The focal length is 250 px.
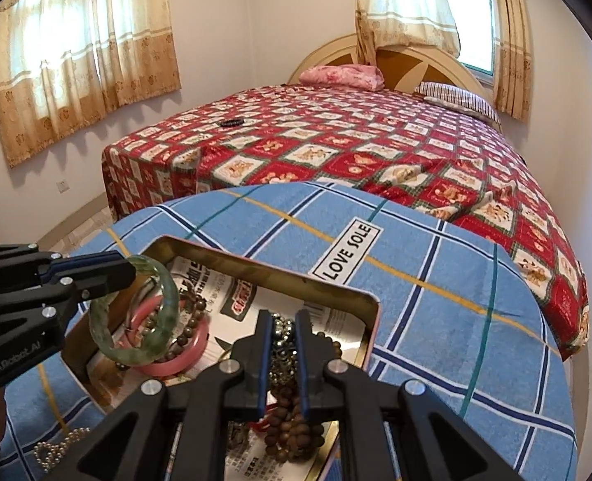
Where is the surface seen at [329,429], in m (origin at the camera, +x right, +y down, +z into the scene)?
(0.023, 0.114, 0.121)

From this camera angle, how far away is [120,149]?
706mm

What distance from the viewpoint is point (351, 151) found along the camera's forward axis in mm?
451

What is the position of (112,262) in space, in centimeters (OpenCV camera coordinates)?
(-10.6, 1.1, 11.7)

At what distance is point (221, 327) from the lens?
187 mm

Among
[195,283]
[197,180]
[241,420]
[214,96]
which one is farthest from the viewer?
[214,96]

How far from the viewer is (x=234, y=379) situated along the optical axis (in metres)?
0.069

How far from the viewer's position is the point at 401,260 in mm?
230

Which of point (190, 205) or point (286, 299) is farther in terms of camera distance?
point (190, 205)

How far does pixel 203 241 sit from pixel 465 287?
27.1 centimetres

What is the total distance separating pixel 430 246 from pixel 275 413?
216 mm

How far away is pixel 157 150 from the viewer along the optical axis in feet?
1.961

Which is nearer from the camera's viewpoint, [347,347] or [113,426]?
[113,426]

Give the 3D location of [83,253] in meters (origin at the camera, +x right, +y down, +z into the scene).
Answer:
(-0.278, 0.013, 0.244)

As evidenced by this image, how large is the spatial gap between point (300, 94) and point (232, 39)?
1440 millimetres

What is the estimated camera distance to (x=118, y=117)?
138.1 centimetres

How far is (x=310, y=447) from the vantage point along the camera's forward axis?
0.098 m

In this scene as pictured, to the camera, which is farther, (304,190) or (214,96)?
(214,96)

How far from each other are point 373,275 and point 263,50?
8.949 ft

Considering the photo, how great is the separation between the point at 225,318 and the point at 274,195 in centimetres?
17.4

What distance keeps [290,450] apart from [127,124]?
2131 millimetres

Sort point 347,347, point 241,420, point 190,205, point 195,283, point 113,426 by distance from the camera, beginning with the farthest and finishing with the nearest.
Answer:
point 190,205
point 195,283
point 347,347
point 241,420
point 113,426

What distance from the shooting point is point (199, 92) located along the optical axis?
1885 mm
